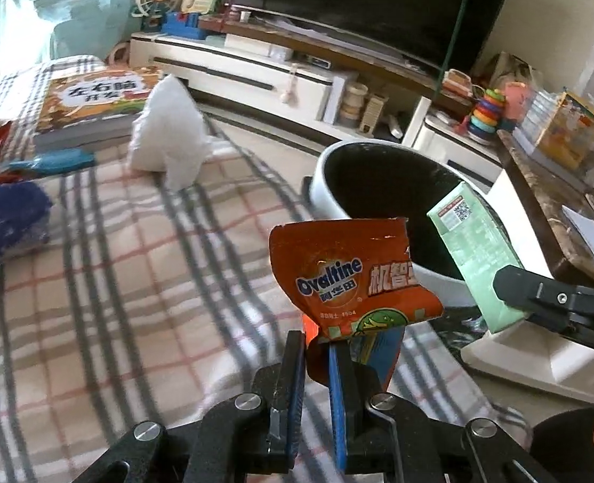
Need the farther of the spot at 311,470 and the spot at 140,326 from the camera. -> The spot at 140,326.
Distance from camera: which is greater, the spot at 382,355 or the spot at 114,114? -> The spot at 114,114.
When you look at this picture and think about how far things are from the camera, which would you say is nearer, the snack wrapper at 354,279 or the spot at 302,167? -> The snack wrapper at 354,279.
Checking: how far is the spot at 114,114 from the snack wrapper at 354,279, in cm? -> About 28.6 cm.
